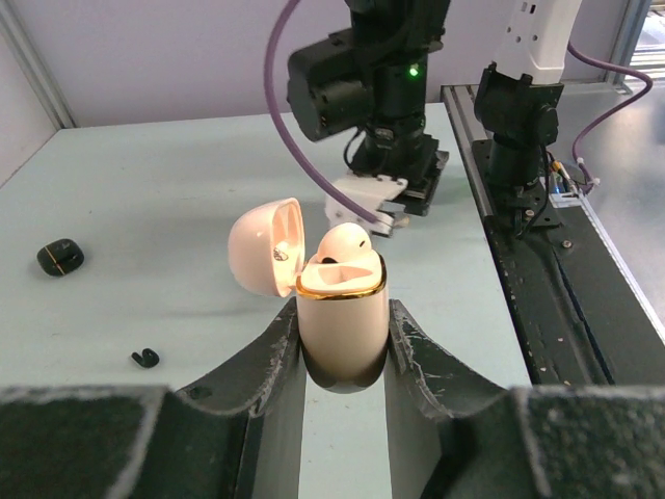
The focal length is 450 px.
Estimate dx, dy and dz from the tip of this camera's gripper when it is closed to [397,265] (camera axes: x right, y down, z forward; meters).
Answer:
(0.067, -0.001, 0.347)

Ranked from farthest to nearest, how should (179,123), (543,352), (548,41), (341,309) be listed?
1. (179,123)
2. (548,41)
3. (543,352)
4. (341,309)

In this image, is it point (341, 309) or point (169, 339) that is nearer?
point (341, 309)

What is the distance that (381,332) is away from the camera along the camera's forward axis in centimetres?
10.7

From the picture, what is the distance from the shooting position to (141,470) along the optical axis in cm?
3.6

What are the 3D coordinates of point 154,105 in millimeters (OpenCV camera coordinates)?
(-336, -272, 861)

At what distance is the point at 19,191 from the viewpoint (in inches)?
27.39

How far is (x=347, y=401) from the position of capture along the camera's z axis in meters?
0.38

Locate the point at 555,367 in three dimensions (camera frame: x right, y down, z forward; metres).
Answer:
(0.195, 0.103, 0.379)

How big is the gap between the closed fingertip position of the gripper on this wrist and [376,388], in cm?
26.3

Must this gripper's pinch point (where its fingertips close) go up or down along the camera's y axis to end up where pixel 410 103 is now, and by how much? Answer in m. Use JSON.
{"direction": "up", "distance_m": 0.146}

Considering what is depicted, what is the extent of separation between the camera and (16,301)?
1.702ft

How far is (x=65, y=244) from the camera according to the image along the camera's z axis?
1.801 ft

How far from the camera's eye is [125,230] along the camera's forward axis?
596mm

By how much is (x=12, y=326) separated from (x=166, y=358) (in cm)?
19.0

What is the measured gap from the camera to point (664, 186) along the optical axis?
54.3 centimetres

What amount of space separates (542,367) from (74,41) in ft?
2.89

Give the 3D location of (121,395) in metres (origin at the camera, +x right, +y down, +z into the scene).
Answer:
(-0.016, 0.011, 0.034)

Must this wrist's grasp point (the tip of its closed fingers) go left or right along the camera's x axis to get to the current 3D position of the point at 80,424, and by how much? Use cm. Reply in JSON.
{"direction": "left", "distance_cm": 2.4}

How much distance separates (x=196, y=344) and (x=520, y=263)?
1.133 ft

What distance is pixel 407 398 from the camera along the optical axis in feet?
0.24

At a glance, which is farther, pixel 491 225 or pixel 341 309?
pixel 491 225

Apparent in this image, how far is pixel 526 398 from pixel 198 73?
88.4cm

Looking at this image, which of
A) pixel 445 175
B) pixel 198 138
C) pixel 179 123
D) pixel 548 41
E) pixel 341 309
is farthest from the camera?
pixel 179 123

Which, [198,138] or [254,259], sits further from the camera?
[198,138]

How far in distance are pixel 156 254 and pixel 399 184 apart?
0.32m

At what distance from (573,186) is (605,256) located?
122 millimetres
